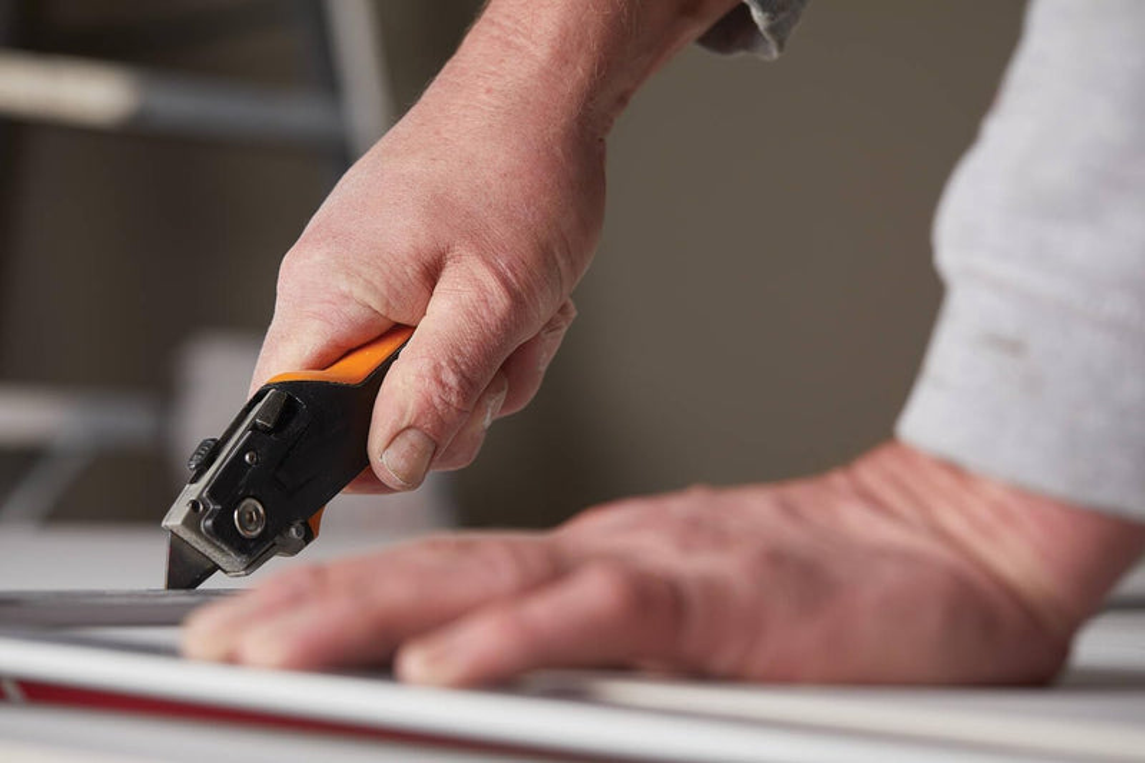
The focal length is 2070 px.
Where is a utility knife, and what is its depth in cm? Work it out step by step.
Position in the image: (275, 467)
Endpoints: (166, 587), (407, 327)
Size in the image = sqrt((407 - 166)^2 + (587 - 327)^2) = 355 px
Actual size ≈ 9.0 cm
Depth = focal length * actual size / size in the image = 2070 * 9.0 / 355 = 52.5 cm
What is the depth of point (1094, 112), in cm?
58.0
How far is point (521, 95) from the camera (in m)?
0.570
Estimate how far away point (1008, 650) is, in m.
0.549
